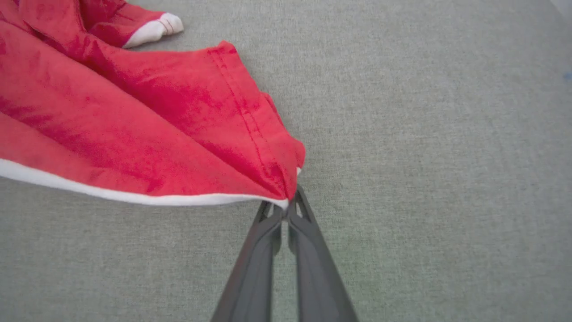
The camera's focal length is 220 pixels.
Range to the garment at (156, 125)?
about 14.2 cm

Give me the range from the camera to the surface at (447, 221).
about 13.6 cm

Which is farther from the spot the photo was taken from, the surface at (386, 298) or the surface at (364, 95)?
the surface at (364, 95)

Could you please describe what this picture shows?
A dark two-fingered gripper is at the edge of a red piece of fabric with white trim, which lies on a grey textured surface.

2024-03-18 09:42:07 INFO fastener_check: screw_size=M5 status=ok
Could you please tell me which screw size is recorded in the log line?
The recorded screw size is M5.

